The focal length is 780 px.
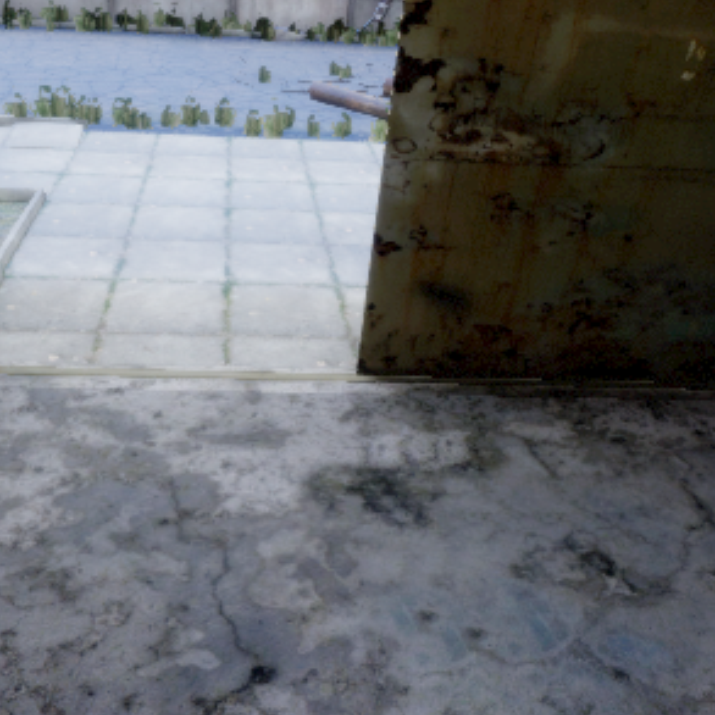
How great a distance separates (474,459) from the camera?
16.1 feet

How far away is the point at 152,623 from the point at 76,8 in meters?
19.2

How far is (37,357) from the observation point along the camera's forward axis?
5589 millimetres

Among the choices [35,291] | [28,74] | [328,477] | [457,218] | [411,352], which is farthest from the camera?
[28,74]

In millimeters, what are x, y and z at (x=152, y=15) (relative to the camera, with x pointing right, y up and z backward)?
(-5100, 8267, -19373)

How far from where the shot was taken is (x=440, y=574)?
4.00 metres

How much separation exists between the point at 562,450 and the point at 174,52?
14558 mm

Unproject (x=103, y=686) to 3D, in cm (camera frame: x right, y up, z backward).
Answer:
(-109, -141, -314)

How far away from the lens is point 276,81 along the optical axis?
1477 cm

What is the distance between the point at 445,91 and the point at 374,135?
296 inches

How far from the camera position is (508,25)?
464 cm

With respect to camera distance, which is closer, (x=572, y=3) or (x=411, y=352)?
(x=572, y=3)

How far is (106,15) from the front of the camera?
18.1 meters

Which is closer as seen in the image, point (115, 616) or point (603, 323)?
point (115, 616)

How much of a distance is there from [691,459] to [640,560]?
3.82ft

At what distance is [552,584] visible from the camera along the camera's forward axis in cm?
404

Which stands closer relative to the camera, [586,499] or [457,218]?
[586,499]

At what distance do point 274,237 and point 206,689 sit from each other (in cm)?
558

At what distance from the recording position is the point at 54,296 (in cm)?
647

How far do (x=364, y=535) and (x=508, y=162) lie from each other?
2461 millimetres

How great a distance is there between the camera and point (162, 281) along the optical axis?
273 inches

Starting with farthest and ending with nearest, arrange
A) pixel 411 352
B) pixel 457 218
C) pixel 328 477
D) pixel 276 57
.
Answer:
pixel 276 57 > pixel 411 352 > pixel 457 218 > pixel 328 477

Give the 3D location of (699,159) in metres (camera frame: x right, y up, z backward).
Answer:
(2.06, 1.19, -5.20)
